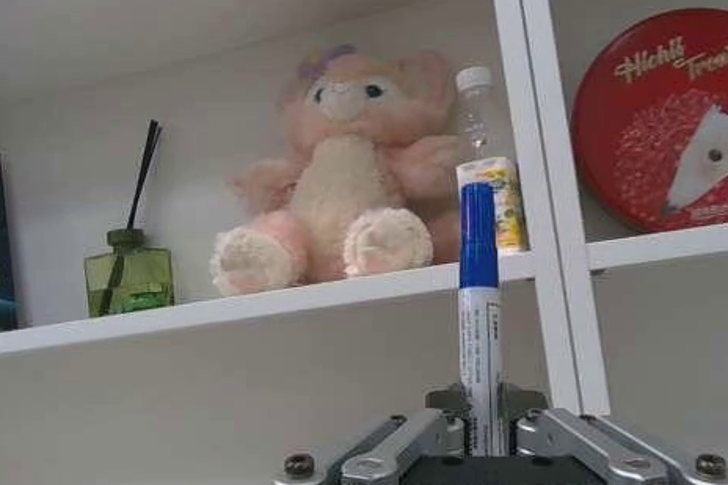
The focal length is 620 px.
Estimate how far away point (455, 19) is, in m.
0.679
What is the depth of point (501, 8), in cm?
42.6
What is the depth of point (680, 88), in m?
0.555
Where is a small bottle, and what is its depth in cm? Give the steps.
Pixel: (131, 280)
Edges: (87, 274), (171, 267)
Span in the image = sqrt((171 - 87)^2 + (274 - 267)^2) = 84 px
Real span: about 9.8 cm
Depth = focal length * real span / span in the image = 620 * 9.8 / 84 = 72.3 cm
